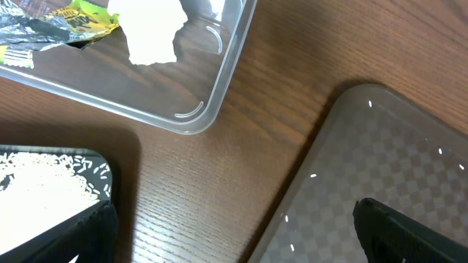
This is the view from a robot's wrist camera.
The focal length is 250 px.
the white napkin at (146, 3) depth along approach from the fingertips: 17.4 cm
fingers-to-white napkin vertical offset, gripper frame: 7.0 cm up
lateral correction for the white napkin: 8.0 cm left
